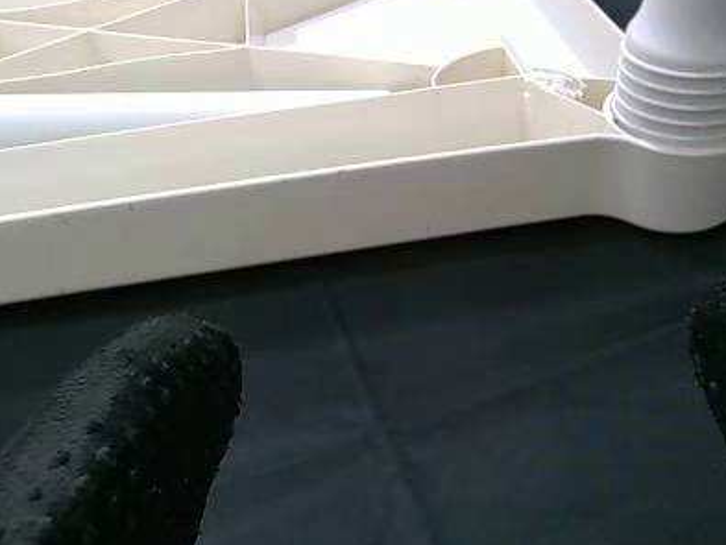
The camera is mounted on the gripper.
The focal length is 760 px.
The photo places point x=187, y=540 at a depth of 0.087 m.
Between point x=571, y=93 and point x=436, y=529, the lens is nearest to point x=436, y=529.
Point x=43, y=429 is at a depth of 0.069 m.
The photo places point x=560, y=78 at a depth of 0.278 m.
As the crow flies, point x=560, y=78 to point x=43, y=429 is 0.249 m.
Measured from the camera, point x=540, y=96 is 0.279 m away.
Seen from the camera, point x=109, y=244 lies at a depth of 0.248 m.
